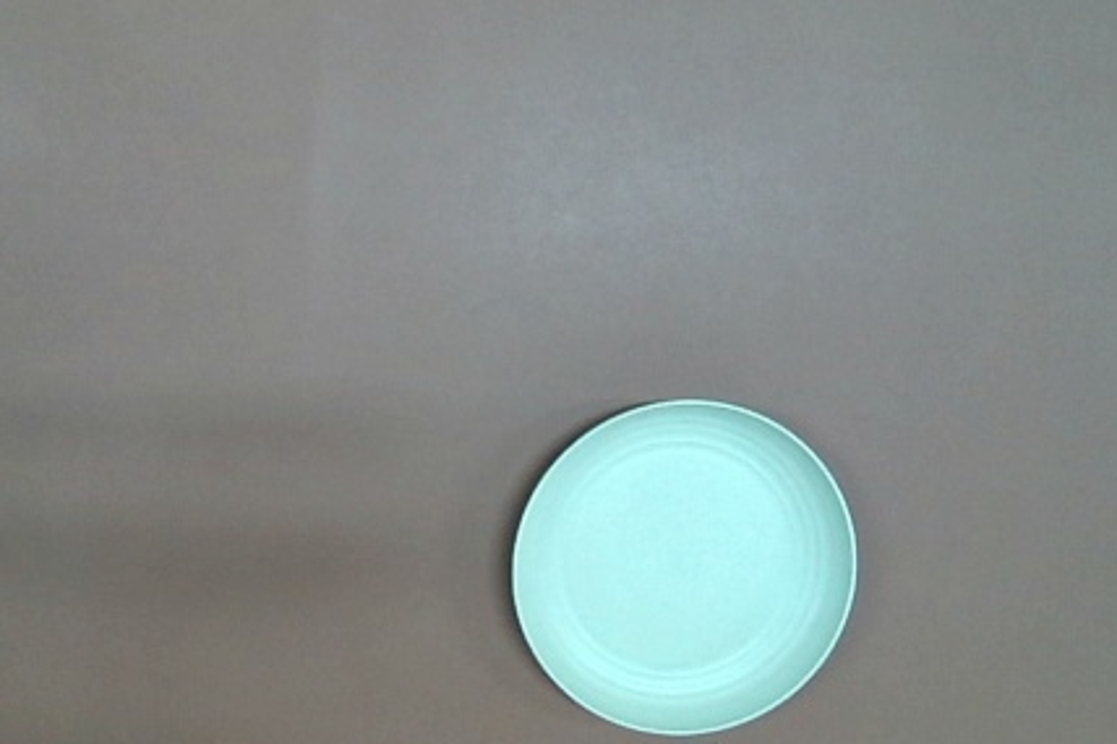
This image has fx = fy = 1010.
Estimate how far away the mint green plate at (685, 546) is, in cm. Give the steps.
Physical size ≈ 22.2 cm
Edges: (512, 567), (854, 567)
Apparent size = 854 - 512 = 342 px
Depth = focal length · physical size / apparent size = 1010 · 22.2 / 342 = 65.6 cm
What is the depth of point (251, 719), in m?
0.694
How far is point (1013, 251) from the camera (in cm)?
64.5
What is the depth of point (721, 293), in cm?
65.2
